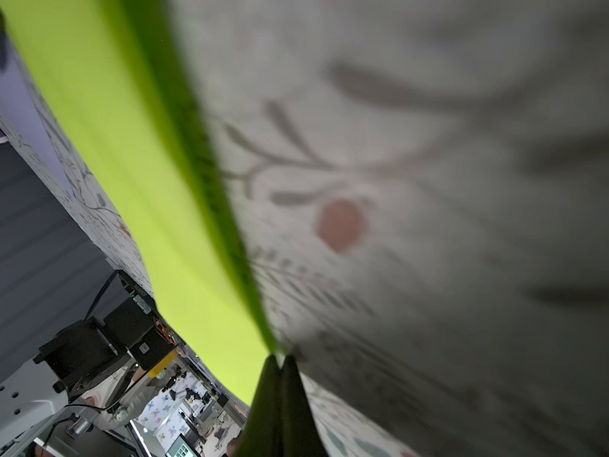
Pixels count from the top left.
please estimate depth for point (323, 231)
The distance between the lens and point (323, 231) is 4.3 cm.

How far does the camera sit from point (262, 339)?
Seen from the camera, point (262, 339) lies at a depth of 9.2 cm.

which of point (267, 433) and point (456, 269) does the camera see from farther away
Out of point (267, 433) and point (456, 269), the one further from the camera is point (267, 433).

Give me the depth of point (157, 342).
From the viewpoint of this photo, point (157, 342) is 42.5 cm away.

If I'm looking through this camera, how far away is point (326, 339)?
Seen from the camera, point (326, 339) lies at a depth of 6.7 cm.

